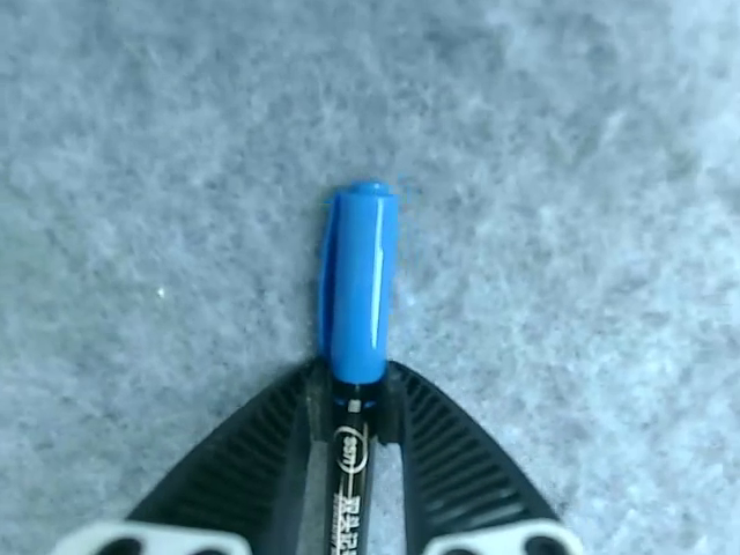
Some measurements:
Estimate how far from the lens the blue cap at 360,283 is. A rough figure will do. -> Around 12 centimetres.
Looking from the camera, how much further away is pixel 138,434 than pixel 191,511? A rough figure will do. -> 5 centimetres, approximately.
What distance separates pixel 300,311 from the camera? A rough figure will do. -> It's about 13 centimetres away.
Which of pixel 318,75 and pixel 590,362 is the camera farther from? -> The farther one is pixel 590,362.
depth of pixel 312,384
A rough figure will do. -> Roughly 12 centimetres.
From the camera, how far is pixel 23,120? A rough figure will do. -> I'd say 11 centimetres.
